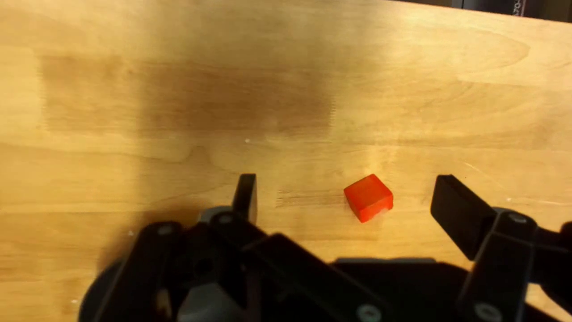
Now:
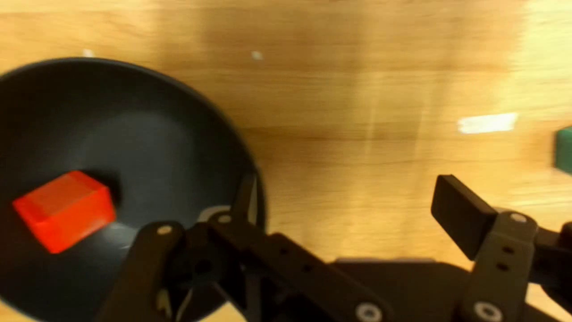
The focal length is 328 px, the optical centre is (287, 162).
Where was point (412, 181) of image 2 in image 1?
hidden
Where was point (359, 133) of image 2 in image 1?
hidden
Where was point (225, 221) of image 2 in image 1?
on the gripper
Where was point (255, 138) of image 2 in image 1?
hidden
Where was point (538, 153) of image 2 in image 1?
hidden
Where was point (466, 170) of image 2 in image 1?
hidden
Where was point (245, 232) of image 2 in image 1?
on the gripper
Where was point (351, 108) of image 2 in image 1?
hidden
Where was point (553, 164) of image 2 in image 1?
hidden
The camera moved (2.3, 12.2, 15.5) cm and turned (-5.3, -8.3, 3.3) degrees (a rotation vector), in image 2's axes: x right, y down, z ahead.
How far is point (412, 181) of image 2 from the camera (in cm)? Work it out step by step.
Same point in image 1: hidden, so can't triangulate
Estimated depth ≈ 25.8 cm
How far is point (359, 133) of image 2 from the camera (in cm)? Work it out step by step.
Same point in image 1: hidden, so can't triangulate
Estimated depth ≈ 24.0 cm
